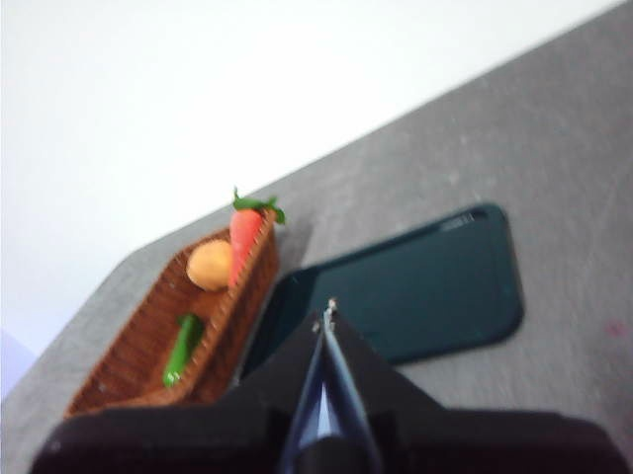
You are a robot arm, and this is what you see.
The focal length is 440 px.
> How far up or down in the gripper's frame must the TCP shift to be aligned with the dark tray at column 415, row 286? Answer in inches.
Shift 4.4 in down.
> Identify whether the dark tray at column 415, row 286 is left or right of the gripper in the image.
right
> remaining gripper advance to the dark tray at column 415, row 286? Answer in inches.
About 9.3 in along the axis.
